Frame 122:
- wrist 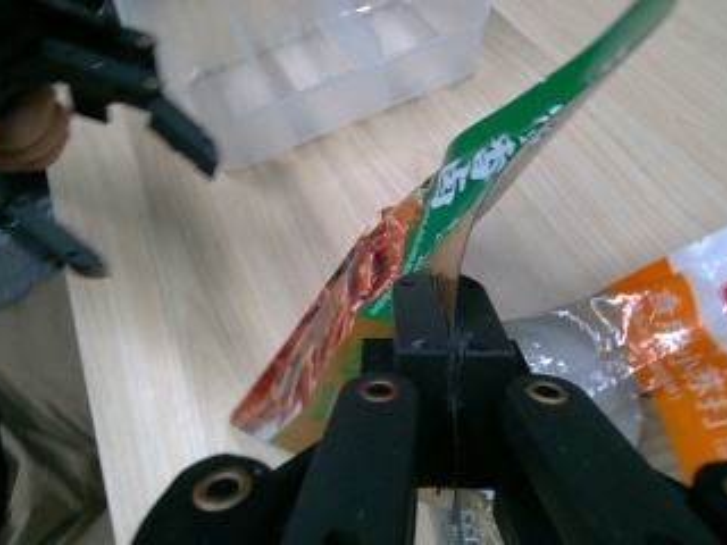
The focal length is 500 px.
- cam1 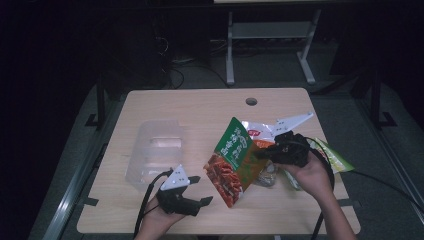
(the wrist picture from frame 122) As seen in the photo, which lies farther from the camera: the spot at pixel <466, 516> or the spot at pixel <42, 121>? spot at pixel <42, 121>
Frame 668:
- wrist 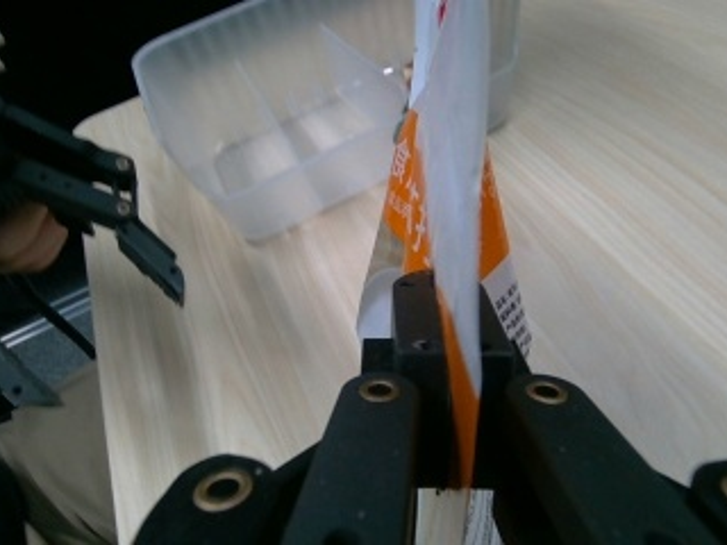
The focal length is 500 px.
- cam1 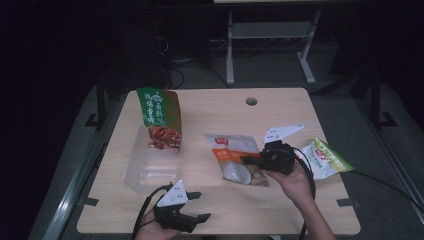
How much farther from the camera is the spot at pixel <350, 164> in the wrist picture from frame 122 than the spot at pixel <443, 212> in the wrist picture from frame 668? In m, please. 0.266
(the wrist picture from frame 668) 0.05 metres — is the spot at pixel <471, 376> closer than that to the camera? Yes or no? no
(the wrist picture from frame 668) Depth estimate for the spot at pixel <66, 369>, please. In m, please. 1.158
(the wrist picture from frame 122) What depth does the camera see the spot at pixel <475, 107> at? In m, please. 0.365
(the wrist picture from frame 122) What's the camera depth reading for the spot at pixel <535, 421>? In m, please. 0.062
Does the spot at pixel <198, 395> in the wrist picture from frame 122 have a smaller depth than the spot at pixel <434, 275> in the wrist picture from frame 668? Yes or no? no
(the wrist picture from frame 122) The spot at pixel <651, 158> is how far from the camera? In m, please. 0.321
